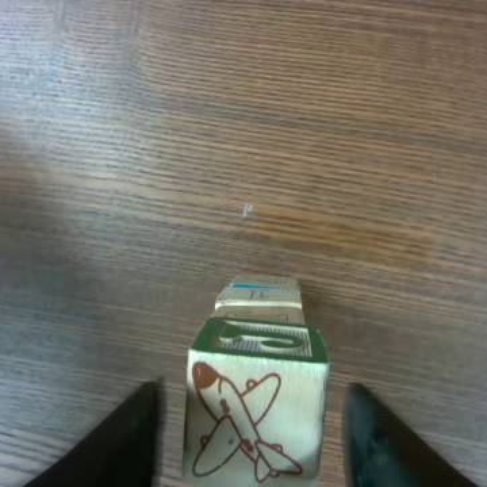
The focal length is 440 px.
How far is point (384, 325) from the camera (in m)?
0.209
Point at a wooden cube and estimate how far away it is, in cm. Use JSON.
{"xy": [260, 367], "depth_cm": 9.2}
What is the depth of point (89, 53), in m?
0.209
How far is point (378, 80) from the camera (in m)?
0.201
